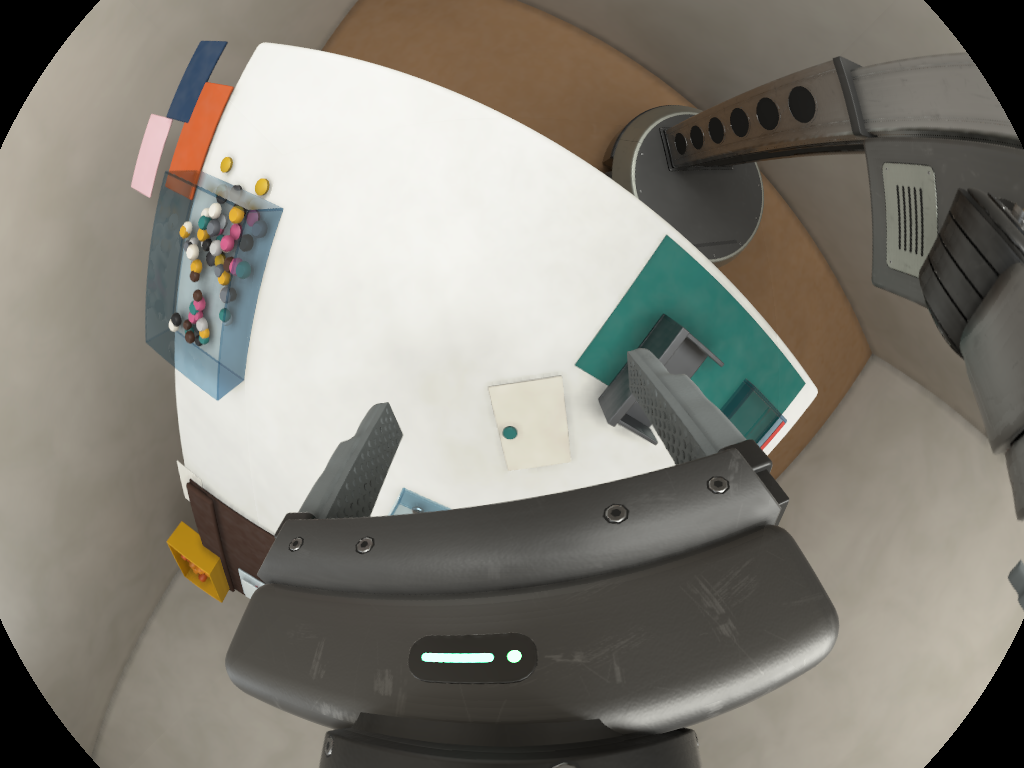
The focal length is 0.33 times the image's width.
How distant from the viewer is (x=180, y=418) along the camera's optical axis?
603 millimetres

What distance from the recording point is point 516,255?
0.45 m

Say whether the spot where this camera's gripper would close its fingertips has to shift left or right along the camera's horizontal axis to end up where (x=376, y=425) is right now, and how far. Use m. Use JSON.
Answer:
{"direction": "left", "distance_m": 0.056}

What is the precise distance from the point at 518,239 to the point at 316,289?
0.33 m

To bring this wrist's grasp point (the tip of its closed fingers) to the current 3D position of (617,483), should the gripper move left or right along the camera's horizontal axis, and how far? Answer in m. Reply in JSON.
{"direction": "right", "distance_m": 0.022}

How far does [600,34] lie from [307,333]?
1.31 m

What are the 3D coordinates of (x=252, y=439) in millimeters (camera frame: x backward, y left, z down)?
(-617, 599, 128)

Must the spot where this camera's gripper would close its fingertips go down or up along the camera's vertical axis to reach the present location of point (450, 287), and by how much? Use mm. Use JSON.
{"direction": "up", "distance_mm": 146}

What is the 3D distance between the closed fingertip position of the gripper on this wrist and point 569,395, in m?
0.41

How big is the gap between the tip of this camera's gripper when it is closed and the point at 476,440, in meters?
0.46

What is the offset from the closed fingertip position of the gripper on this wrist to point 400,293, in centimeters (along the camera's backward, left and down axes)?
(-32.6, 16.6, -14.1)

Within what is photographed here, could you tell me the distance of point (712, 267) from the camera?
45.1 cm

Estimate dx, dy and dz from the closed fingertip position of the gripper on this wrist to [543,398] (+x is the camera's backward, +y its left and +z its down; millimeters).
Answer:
(-399, -53, 18)

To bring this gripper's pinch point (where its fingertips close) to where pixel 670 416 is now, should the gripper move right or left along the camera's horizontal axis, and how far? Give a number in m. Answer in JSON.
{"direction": "right", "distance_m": 0.053}

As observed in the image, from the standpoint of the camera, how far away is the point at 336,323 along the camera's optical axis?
19.63 inches

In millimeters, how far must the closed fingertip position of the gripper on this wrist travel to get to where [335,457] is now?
79

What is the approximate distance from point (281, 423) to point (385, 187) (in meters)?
0.51

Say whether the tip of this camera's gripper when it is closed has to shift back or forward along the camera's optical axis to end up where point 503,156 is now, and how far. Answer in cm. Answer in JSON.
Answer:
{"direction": "forward", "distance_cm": 23.7}

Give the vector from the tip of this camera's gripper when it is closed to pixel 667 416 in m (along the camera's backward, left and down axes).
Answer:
(0.049, -0.053, 0.005)

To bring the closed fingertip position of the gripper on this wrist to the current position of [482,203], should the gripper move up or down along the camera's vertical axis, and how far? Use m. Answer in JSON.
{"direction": "up", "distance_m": 0.253}
